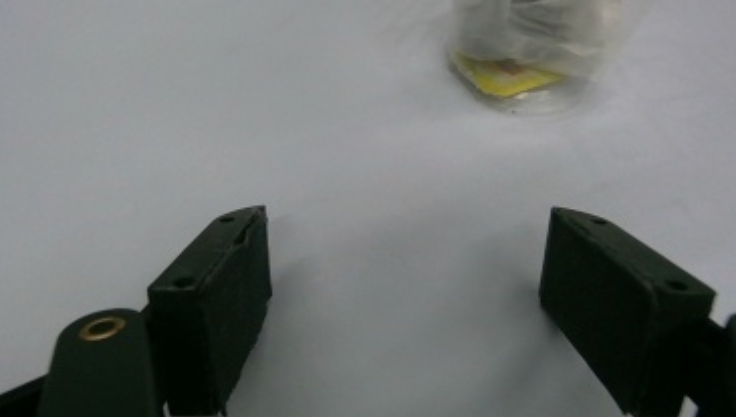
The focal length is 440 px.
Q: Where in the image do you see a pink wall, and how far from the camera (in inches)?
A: pink wall not found
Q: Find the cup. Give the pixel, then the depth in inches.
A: (541, 33), 5.0 in
